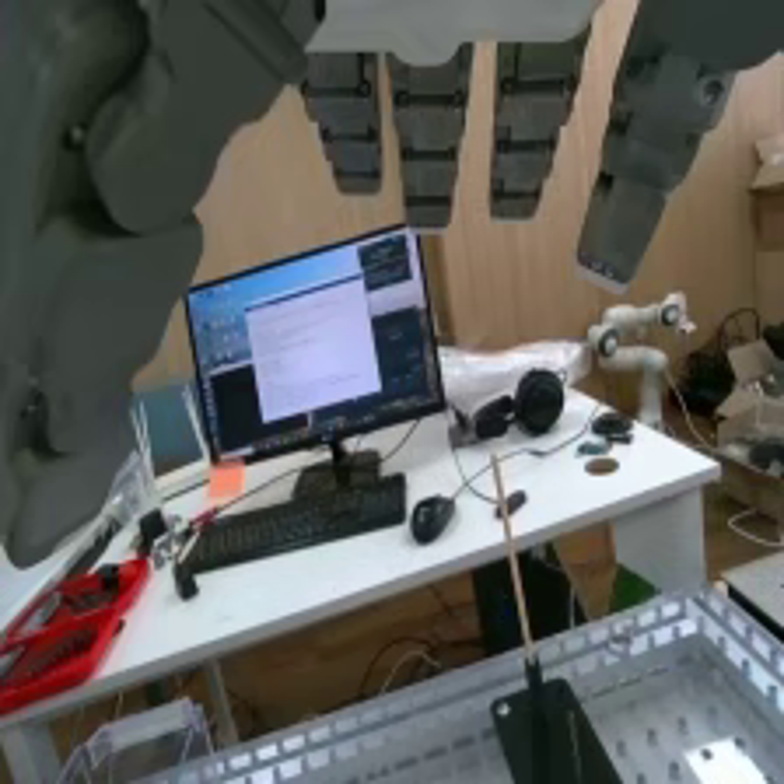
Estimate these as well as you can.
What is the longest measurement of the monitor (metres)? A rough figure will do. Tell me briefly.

Roughly 0.52 m.

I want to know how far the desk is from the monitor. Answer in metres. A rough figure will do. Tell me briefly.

My estimate is 0.46 m.

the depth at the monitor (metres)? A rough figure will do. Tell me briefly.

Somewhere near 1.04 m.

